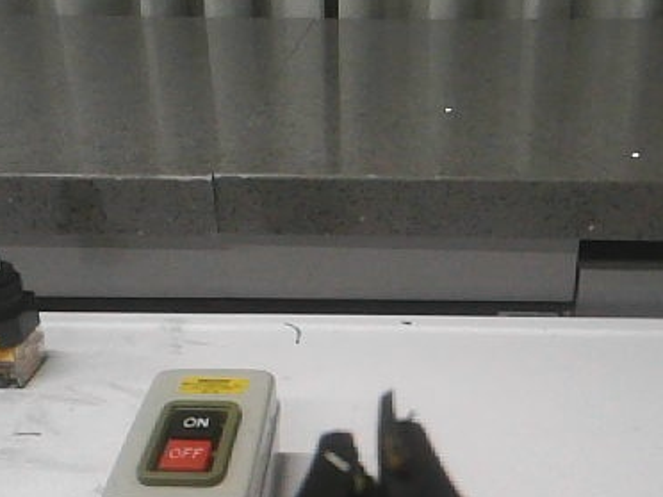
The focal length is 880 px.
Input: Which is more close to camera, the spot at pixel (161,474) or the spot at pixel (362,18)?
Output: spot at pixel (161,474)
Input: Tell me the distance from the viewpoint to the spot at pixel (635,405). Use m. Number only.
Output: 0.458
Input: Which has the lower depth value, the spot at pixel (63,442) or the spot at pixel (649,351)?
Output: spot at pixel (63,442)
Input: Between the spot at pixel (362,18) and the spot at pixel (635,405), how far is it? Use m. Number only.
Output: 0.748
